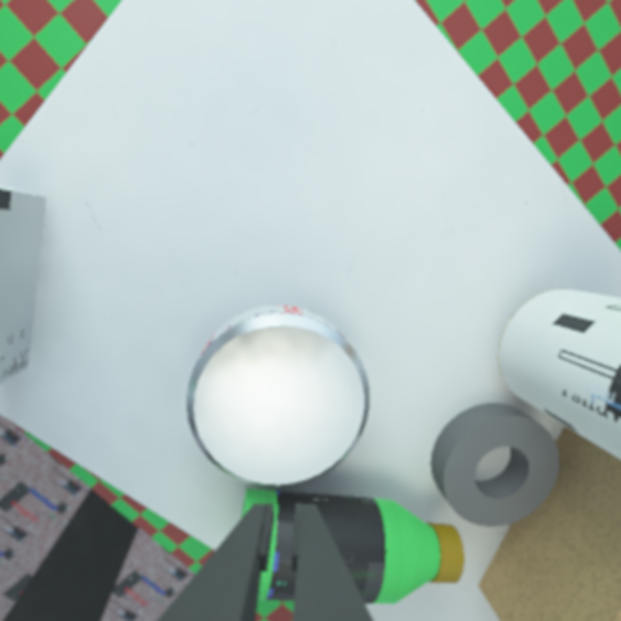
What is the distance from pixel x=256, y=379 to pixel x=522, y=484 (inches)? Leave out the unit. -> 6.5
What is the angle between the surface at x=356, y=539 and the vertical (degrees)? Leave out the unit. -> 44
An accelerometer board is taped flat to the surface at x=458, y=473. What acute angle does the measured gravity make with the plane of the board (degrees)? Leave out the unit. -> 90
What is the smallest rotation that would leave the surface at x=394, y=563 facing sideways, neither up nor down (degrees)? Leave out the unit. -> 67
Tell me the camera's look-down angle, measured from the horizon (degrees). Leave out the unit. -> 79
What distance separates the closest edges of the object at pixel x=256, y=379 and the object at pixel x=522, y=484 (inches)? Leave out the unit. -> 2.2
